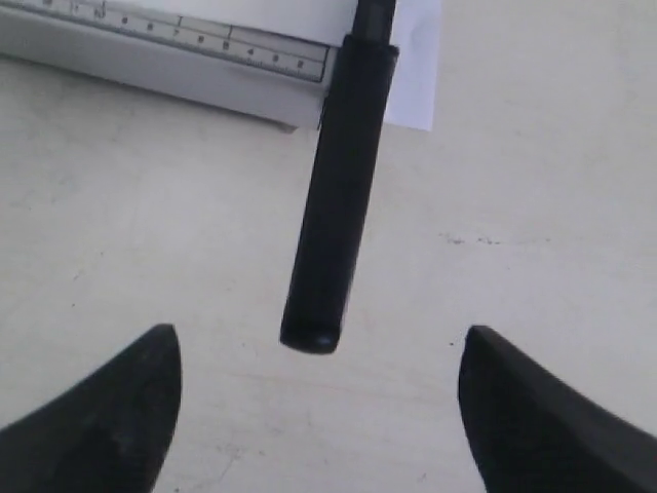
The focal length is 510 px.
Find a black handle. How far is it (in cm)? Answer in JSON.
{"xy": [347, 148], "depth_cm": 16.0}
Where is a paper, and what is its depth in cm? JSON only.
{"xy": [322, 21], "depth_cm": 21.3}
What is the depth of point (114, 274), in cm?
20.7
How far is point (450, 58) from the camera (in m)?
0.262
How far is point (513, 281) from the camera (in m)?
0.228
